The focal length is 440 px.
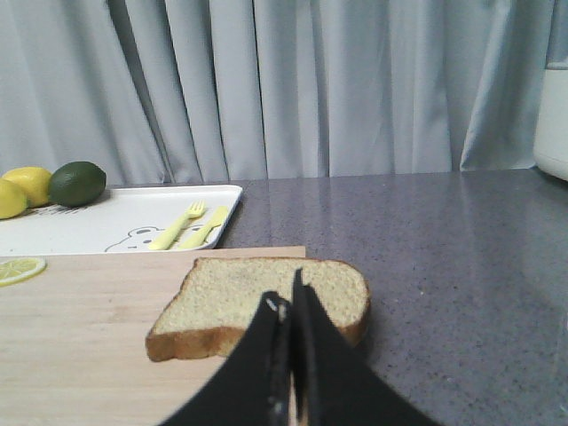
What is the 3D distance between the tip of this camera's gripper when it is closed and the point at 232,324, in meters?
0.172

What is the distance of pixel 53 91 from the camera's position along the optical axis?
770 mm

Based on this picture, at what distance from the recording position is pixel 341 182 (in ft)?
2.452

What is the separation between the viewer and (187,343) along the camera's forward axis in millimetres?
274

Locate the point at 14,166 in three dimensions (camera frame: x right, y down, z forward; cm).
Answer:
(-49.8, -6.8, 82.4)

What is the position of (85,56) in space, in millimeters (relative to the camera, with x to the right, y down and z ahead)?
(-331, -247, 745)

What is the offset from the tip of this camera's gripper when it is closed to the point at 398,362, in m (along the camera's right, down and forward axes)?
(0.073, 0.072, 0.169)

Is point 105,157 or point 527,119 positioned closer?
point 527,119

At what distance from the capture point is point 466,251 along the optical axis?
1.462ft

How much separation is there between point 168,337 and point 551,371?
0.776 feet

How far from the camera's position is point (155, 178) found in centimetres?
80.8

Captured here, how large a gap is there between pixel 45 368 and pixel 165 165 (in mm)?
557

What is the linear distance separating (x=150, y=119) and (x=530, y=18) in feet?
2.071

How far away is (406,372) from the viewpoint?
0.276 meters

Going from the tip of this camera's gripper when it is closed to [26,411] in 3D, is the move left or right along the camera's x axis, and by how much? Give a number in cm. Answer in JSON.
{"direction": "left", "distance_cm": 14.3}

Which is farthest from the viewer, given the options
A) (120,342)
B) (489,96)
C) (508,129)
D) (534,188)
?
(508,129)

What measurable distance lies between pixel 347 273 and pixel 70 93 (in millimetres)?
649

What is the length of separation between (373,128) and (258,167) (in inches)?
8.36

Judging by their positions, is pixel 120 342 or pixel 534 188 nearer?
pixel 120 342

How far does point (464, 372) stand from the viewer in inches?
10.77

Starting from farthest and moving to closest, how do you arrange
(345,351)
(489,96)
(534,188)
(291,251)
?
(489,96)
(534,188)
(291,251)
(345,351)

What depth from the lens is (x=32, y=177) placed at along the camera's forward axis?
2.154ft

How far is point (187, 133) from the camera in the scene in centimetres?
78.3

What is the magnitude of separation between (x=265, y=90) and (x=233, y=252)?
1.279 feet

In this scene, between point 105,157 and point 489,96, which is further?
point 105,157

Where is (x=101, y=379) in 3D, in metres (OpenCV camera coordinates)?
(-0.107, 0.106, 0.264)

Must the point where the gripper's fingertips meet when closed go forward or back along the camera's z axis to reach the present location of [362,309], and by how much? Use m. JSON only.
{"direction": "forward", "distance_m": 0.172}
